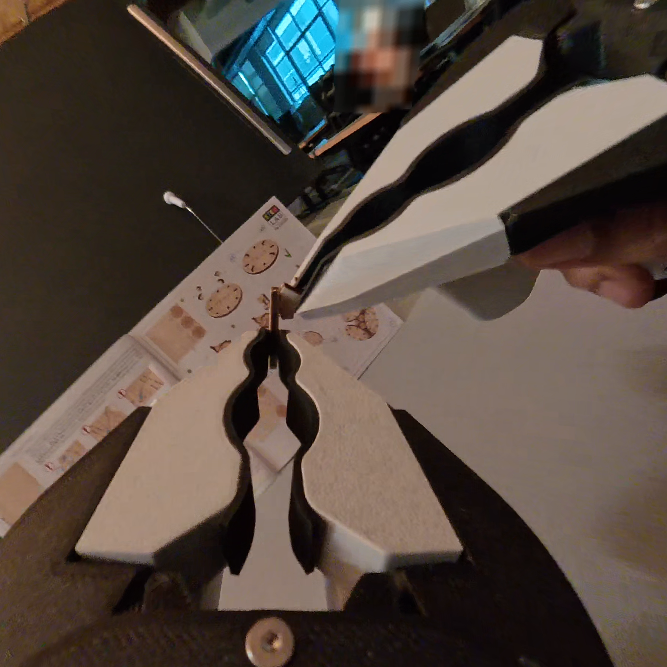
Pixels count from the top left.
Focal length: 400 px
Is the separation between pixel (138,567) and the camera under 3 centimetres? No
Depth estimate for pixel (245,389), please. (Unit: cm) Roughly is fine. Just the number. 10
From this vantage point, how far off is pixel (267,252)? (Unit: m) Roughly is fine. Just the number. 0.37
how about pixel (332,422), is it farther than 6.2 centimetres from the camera Yes
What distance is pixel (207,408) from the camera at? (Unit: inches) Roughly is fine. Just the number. 4
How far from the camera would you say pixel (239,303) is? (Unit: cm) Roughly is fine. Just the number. 35
